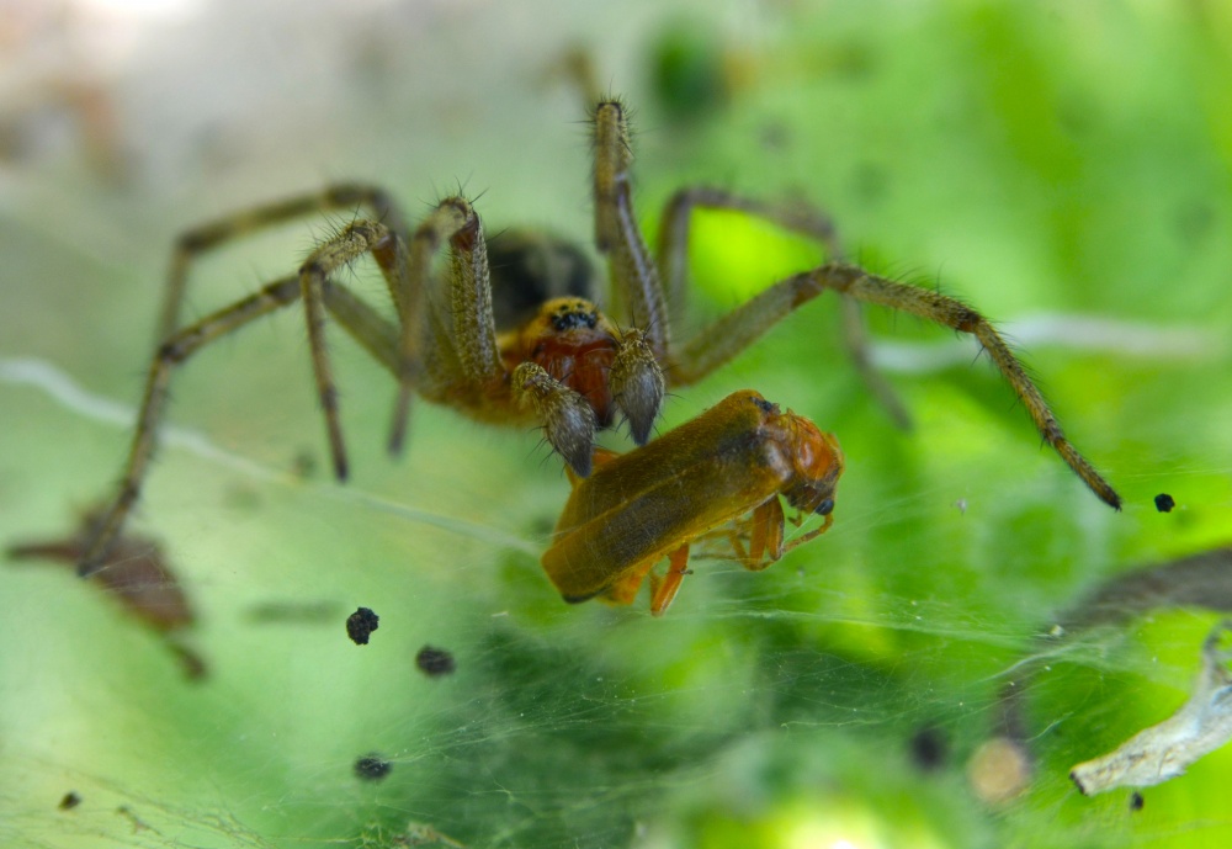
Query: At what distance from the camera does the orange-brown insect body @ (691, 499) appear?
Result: 4.7 cm
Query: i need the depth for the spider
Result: 5.8 cm
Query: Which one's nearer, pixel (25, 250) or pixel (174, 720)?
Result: pixel (174, 720)
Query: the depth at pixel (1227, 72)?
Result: 6.9 cm
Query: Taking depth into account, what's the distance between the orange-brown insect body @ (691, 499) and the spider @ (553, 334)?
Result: 1.3 cm
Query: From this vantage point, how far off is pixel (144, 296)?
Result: 7.3 cm
